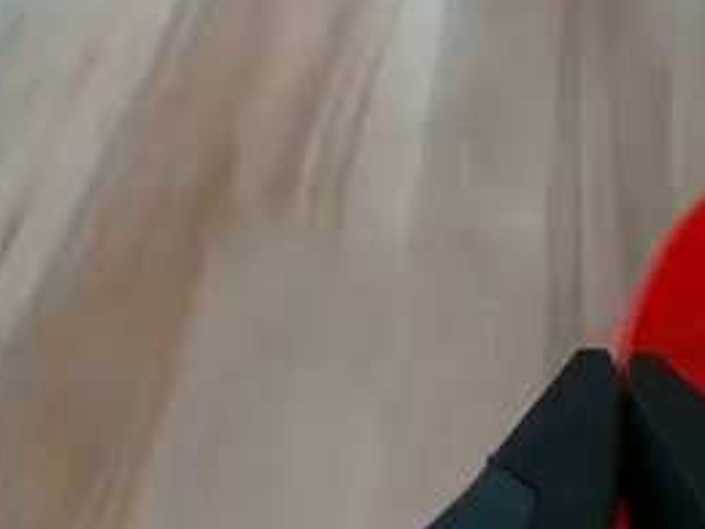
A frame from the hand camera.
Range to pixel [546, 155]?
9.0 inches
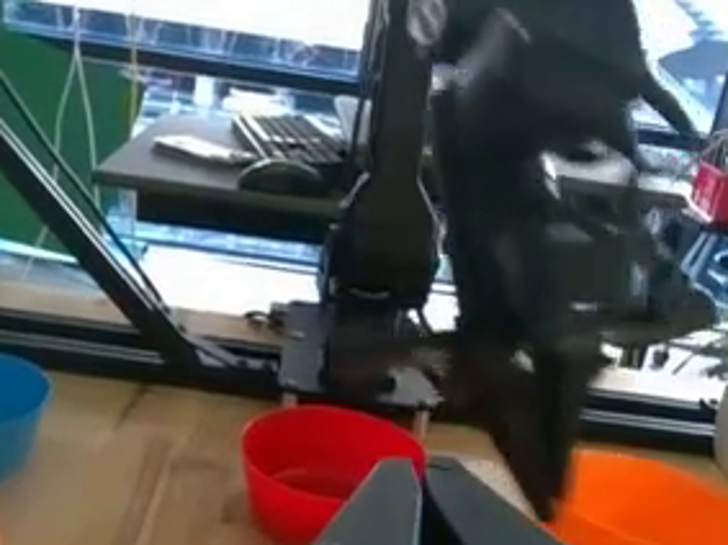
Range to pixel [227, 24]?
135.6 inches
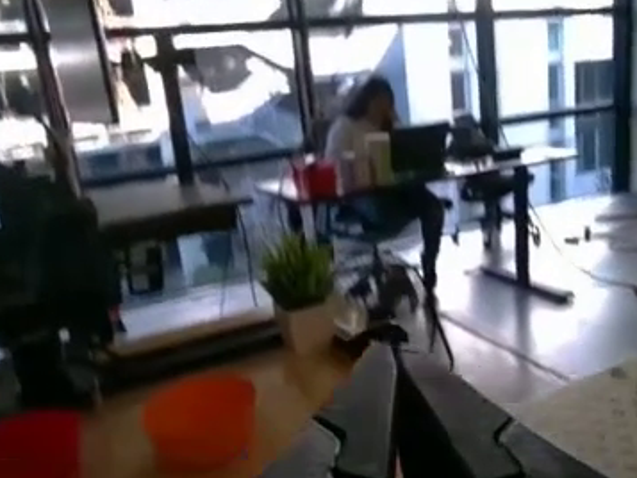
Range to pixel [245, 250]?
138.8 inches
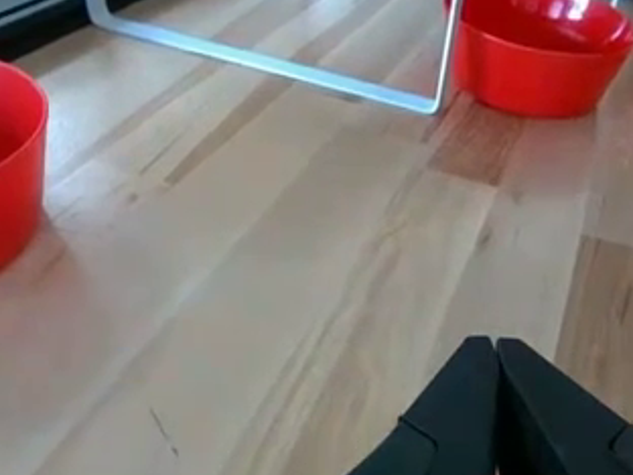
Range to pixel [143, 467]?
7.6 inches
